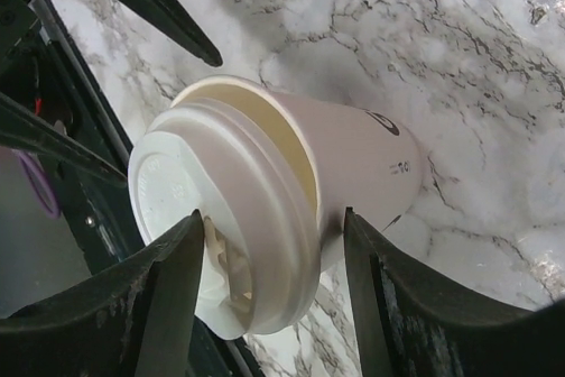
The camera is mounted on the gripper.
| jaw tip to the cup near (271, 164) distance | 2.6 cm |
